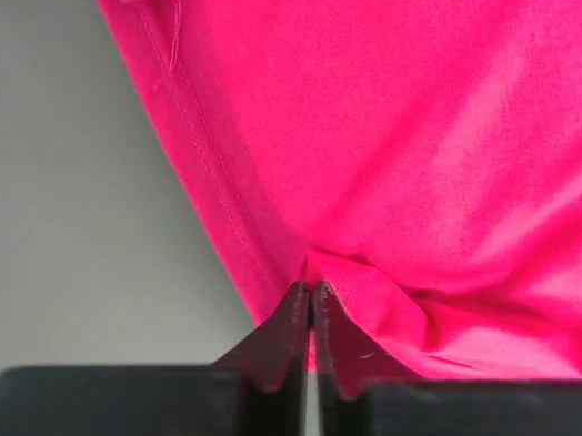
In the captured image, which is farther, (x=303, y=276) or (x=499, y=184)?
(x=303, y=276)

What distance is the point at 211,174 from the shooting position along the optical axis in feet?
0.514

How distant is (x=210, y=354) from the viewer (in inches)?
7.91

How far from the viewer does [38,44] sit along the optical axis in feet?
0.492

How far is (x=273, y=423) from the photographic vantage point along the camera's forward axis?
47 millimetres

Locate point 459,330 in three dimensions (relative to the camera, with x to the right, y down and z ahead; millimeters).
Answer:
(60, 40, 149)

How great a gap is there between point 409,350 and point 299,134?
89 millimetres

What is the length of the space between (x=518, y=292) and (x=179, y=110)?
13.5 centimetres

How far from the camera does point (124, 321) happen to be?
200 millimetres

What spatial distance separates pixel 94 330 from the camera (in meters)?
0.206

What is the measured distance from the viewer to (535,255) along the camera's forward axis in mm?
147

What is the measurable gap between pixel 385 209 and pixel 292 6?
7.1 centimetres

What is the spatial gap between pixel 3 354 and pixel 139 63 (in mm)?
178

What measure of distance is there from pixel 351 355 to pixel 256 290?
9.6 cm

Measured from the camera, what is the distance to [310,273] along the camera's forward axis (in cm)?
16.0

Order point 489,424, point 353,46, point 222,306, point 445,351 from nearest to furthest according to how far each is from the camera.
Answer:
1. point 489,424
2. point 353,46
3. point 445,351
4. point 222,306

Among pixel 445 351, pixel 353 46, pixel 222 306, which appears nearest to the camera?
pixel 353 46

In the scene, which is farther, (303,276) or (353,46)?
(303,276)

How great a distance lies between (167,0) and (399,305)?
12.8 centimetres

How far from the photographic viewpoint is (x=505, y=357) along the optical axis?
0.152 metres

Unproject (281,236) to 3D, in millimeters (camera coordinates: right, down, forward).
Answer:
(-3, 7, 164)

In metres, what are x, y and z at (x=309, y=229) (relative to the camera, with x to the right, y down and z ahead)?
(0.007, 0.004, 0.160)

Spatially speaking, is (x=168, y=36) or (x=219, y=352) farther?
(x=219, y=352)
